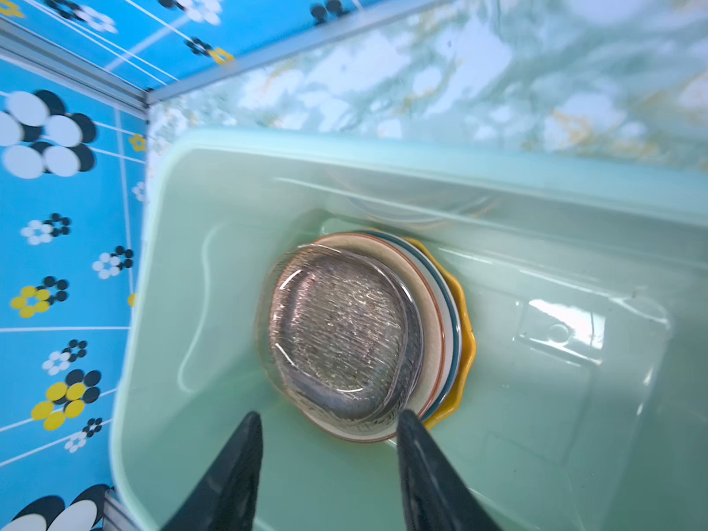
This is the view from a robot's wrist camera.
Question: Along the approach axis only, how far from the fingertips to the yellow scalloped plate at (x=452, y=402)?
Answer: About 0.119 m.

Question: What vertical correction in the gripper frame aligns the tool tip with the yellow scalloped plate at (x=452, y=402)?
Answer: You'd move 0.133 m down.

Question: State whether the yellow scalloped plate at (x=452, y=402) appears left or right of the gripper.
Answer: Hmm, right.

